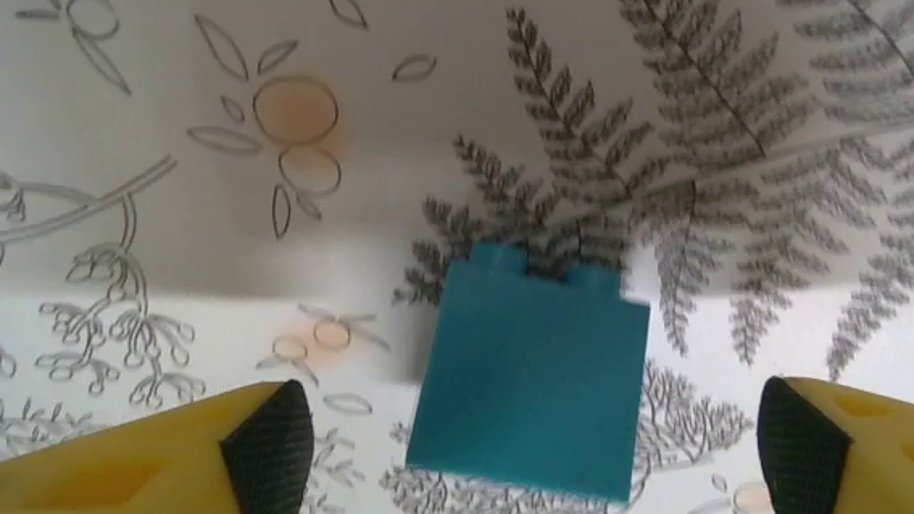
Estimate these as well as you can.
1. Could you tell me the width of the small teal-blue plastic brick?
32 mm
